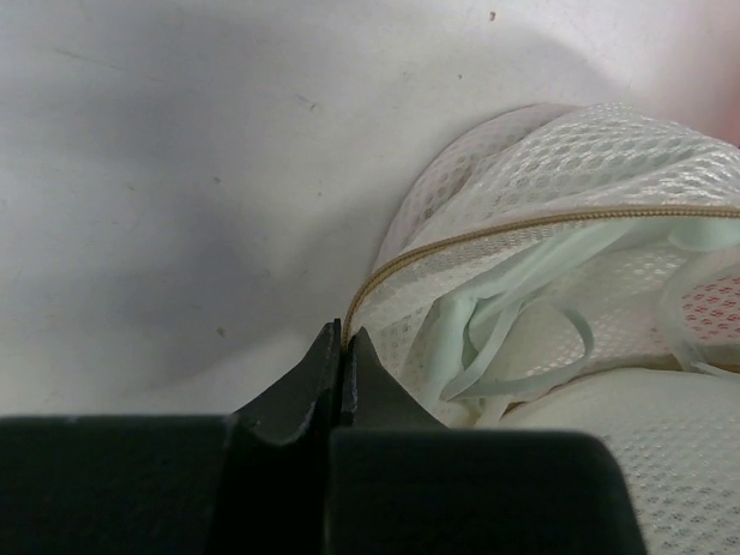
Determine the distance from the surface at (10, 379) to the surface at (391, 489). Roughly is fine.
about 13 centimetres
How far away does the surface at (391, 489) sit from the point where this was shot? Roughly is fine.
about 3 centimetres
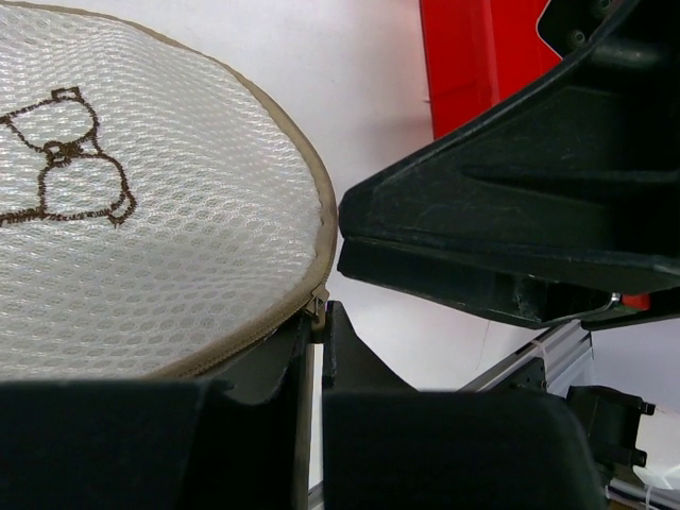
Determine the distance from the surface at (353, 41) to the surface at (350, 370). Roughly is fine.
about 34 centimetres
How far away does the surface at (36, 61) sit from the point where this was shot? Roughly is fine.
about 13 centimetres
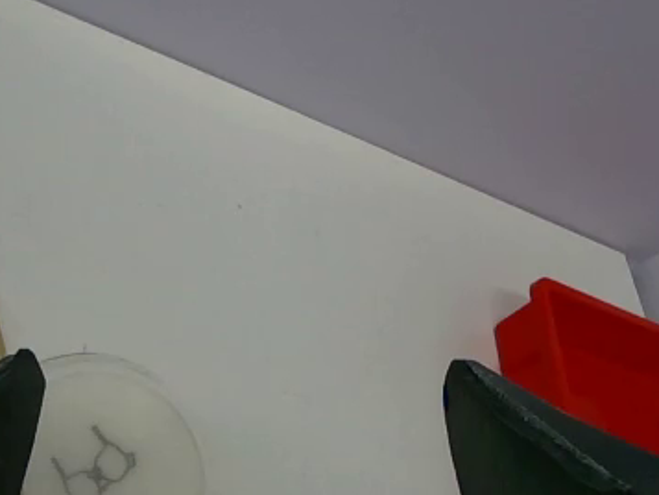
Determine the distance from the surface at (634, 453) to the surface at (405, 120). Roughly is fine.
about 70 centimetres
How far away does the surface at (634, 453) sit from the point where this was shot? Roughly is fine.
about 10 centimetres
